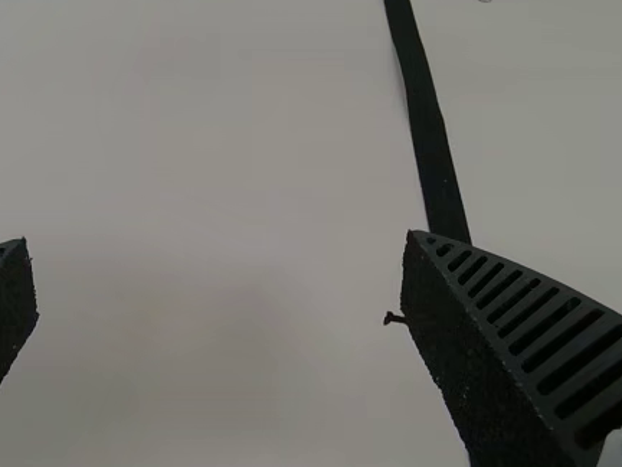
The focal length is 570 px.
Measured in 3D, the distance from the spot at pixel (x=174, y=67) to the spot at pixel (x=619, y=62) is 36 cm.
In this image, the depth of the spot at pixel (x=614, y=175) is roughly 40 cm.
Looking through the camera, the spot at pixel (x=267, y=234) is about 34 cm away.
The distance between the lens and the spot at pixel (x=174, y=67) is 44 cm.
